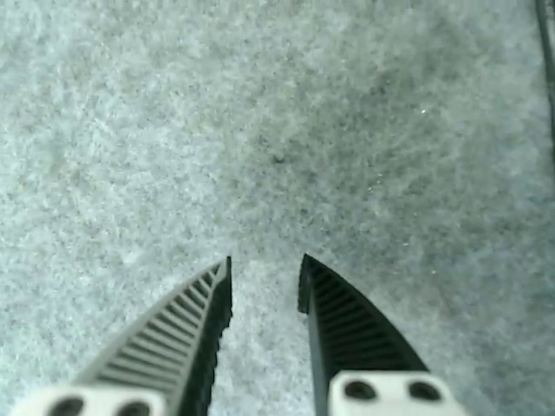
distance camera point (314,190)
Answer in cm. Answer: 13.7
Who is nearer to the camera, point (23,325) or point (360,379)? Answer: point (360,379)
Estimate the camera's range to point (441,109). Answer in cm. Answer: 12.5
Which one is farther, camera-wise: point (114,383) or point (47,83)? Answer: point (47,83)
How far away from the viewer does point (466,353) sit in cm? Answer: 13.1
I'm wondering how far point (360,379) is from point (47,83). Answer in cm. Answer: 16.1
